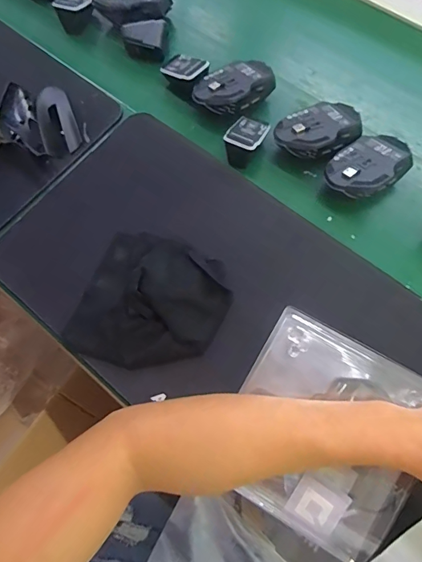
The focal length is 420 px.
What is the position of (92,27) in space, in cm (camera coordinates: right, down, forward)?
(-18.7, -39.9, 65.6)

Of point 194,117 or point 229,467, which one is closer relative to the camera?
point 229,467

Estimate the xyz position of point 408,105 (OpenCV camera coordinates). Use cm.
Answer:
(27.4, -24.4, 58.4)

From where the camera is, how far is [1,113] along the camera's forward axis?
552 mm

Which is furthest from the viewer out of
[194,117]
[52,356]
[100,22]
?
[52,356]

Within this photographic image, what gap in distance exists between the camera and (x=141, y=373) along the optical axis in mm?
462

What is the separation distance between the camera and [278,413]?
33.4cm

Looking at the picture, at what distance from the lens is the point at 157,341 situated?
0.463 meters

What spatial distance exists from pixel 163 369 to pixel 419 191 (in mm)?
394

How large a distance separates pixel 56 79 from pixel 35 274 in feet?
1.156

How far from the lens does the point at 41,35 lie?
26.56 inches

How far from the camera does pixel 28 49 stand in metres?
0.641

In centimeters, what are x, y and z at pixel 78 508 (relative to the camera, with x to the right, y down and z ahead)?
(-9.4, 16.1, 29.1)

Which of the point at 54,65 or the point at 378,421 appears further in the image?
the point at 54,65

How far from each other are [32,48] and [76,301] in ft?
1.392

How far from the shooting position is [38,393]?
0.870 m

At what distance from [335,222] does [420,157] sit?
0.155 m

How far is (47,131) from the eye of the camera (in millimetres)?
556

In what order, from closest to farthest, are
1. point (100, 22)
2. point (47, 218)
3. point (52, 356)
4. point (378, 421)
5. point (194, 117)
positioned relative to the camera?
1. point (378, 421)
2. point (47, 218)
3. point (194, 117)
4. point (100, 22)
5. point (52, 356)

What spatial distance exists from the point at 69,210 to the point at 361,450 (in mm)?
428

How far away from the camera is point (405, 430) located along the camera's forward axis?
310 millimetres

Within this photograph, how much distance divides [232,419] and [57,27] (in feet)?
2.234

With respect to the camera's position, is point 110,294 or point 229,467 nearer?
point 229,467
